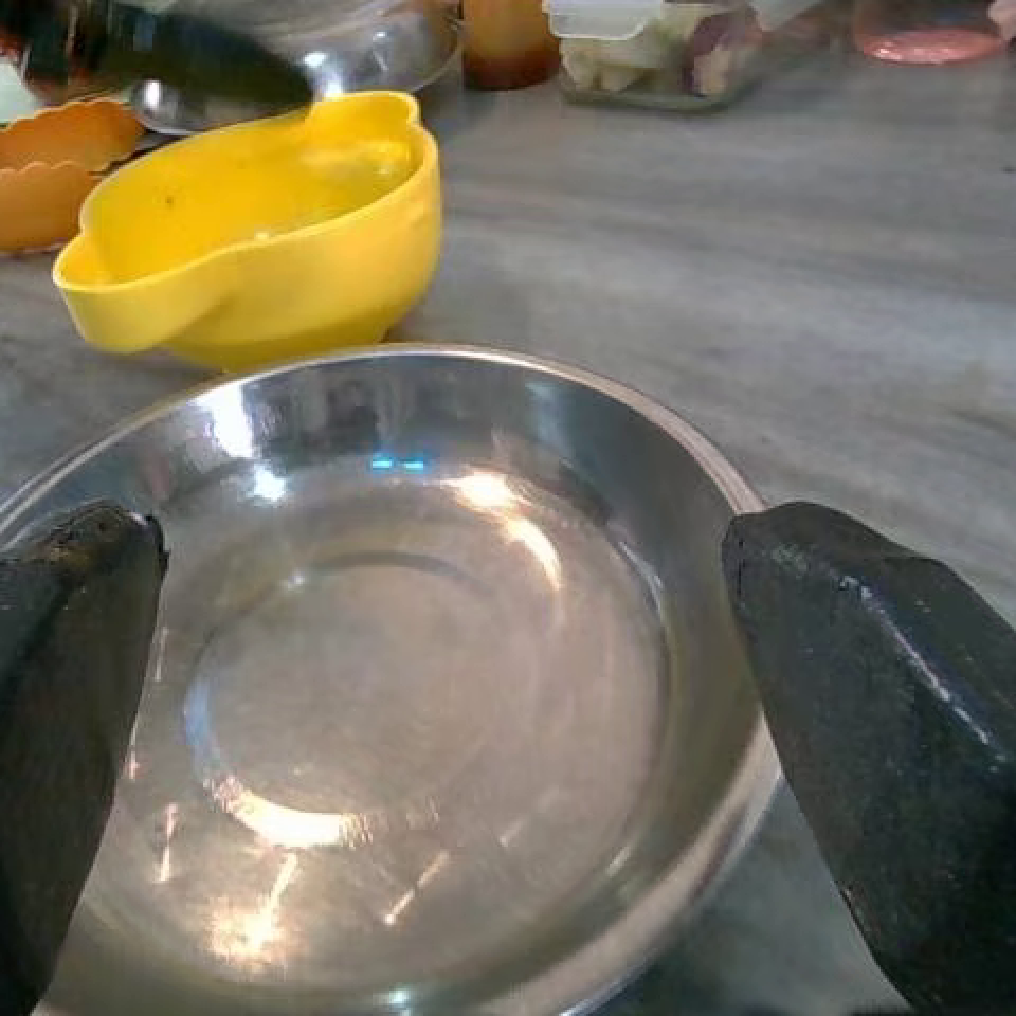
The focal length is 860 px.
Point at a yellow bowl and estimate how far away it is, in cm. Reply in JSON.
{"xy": [246, 255], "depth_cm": 21.5}
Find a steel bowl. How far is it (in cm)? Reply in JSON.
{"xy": [449, 763], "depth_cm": 15.7}
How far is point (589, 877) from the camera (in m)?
0.135
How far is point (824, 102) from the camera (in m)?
0.373
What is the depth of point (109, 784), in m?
0.079
